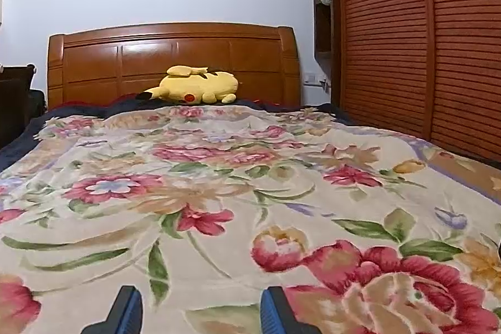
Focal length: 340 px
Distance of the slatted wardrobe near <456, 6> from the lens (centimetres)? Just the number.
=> 73.2
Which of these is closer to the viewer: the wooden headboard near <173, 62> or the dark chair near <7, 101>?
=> dark chair
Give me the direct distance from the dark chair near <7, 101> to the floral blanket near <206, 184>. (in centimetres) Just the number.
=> 101.9
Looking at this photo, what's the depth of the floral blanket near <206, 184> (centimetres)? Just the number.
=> 71.0
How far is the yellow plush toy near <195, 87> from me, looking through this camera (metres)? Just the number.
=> 1.633
